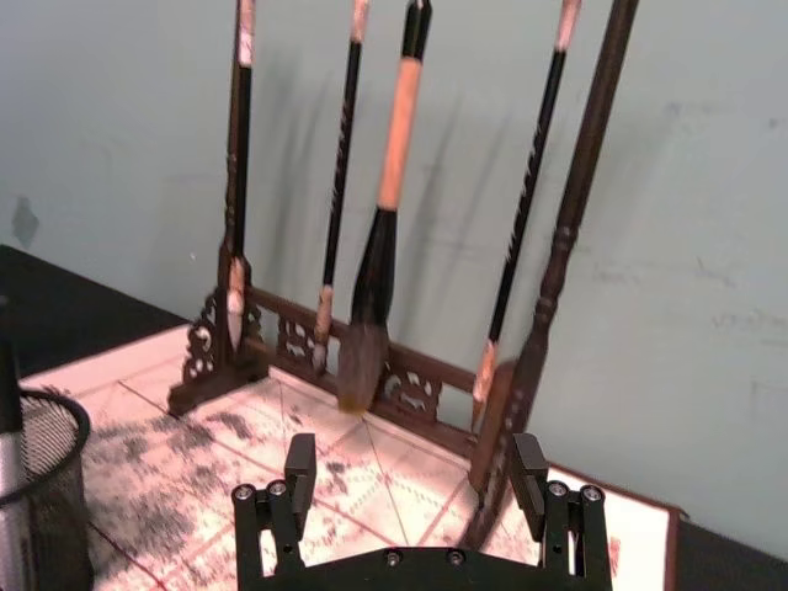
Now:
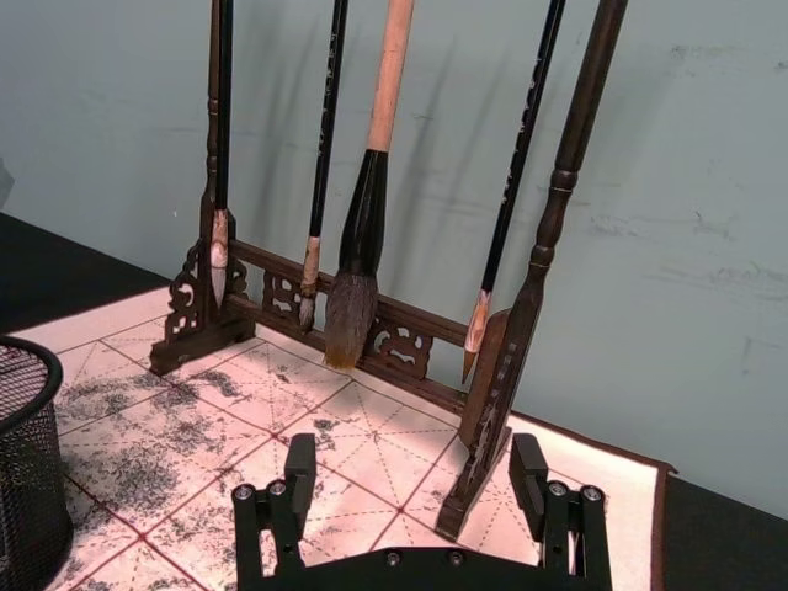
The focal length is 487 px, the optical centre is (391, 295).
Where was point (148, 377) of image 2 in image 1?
[165, 419]
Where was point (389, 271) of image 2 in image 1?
[399, 316]
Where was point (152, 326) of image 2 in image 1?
[169, 368]
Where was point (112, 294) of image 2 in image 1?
[131, 335]
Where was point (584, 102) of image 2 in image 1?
[582, 166]
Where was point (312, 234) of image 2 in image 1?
[325, 283]
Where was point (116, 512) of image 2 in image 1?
[135, 559]
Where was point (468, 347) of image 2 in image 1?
[476, 395]
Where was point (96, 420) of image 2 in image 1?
[116, 464]
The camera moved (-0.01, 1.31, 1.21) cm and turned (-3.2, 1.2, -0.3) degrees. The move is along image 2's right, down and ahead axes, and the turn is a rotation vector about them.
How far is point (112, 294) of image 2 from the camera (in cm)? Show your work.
Match in image 1: (131, 335)
Lens distortion: small
Corrected for the turn = (131, 335) rotated by (3.2, -1.2, 0.3) degrees = (118, 307)
Parallax in y = 307 - 294 = 13 px
Pixels from centre = 307 - 295 = 12 px
Depth = (focal length * move down - pixels from centre * move ahead) / parallax = (487 * 1.31 - 12 * 1.21) / 13 = (637.97 - 14.52) / 13 = 623.45 / 13 = 48.0 cm
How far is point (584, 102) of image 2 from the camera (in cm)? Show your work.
Match in image 1: (582, 166)
Lens distortion: small
Corrected for the turn = (582, 166) rotated by (3.2, -1.2, 0.3) degrees = (574, 139)
Parallax in y = 139 - 102 = 37 px
Pixels from centre = 139 - 295 = -156 px
Depth = (focal length * move down - pixels from centre * move ahead) / parallax = (487 * 1.31 - (-156) * 1.21) / 37 = (637.97 - (-188.76)) / 37 = 826.73 / 37 = 22.3 cm
